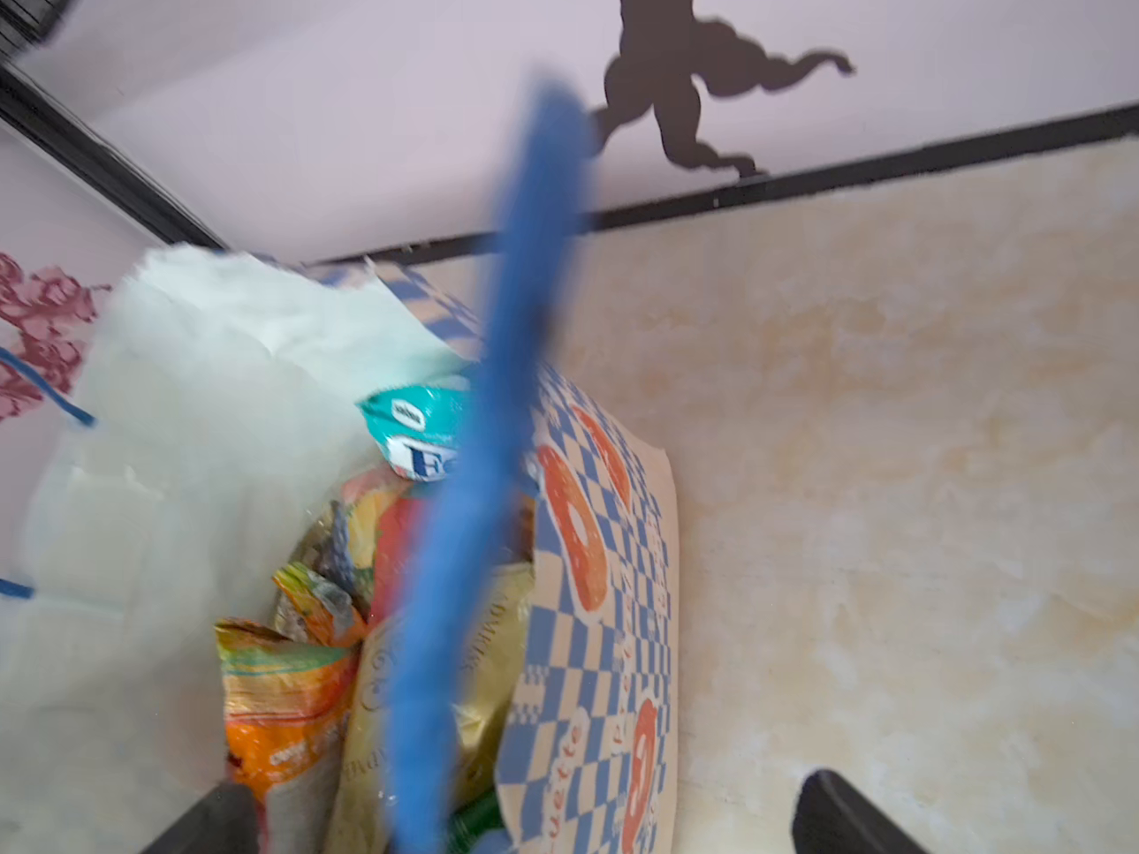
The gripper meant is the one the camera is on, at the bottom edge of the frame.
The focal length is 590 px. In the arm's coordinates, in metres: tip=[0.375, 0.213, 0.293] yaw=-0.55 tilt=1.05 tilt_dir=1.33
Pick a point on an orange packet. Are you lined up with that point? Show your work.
Orange packet: at (288, 700)
Where the gripper would land if lowered straight down: (774, 826)
Error right in the picture ≈ -0.163 m
Error up in the picture ≈ 0.042 m
Picture right, in the arm's axes = (cos(yaw), sin(yaw)) = (cos(-0.55), sin(-0.55)) = (0.853, -0.523)
Picture up, in the arm's axes = (-sin(yaw), cos(yaw)) = (0.523, 0.853)
Move = error right × picture right + error up × picture up = -0.163 × (0.853, -0.523) + 0.042 × (0.523, 0.853) = (-0.117, 0.121) m
New position = tip + move = (0.375, 0.213) + (-0.117, 0.121) = (0.258, 0.334) m
Distance to move = √((-0.117)² + 0.121²) = 0.168 m
Lined up (within 0.02 m)? 0.168 ≥ 0.02, so no
